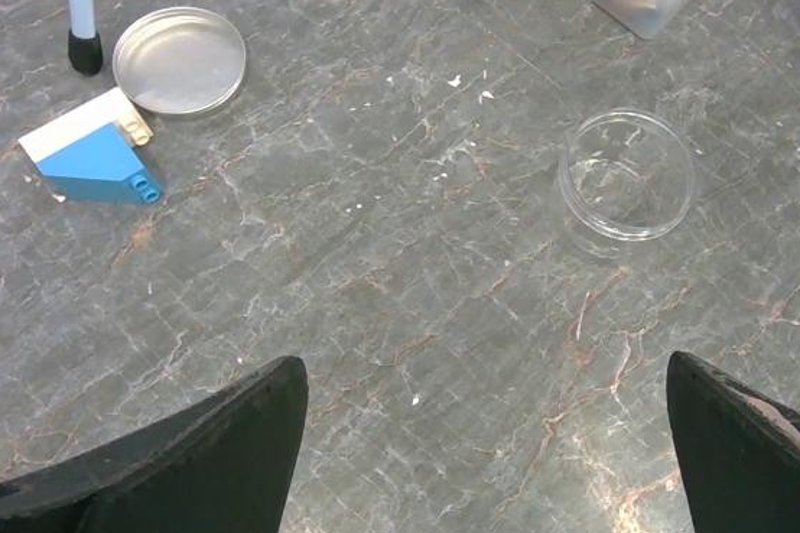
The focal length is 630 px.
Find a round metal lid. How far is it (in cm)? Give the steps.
Pixel: (178, 55)
Edges: (113, 61), (244, 61)
Size in the image = 244 - 113 = 131 px
Physical size ~ 8.3 cm
Depth = focal length * physical size / size in the image = 630 * 8.3 / 131 = 39.9 cm
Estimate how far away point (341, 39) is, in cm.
44.6
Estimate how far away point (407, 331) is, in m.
0.386
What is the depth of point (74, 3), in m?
0.377
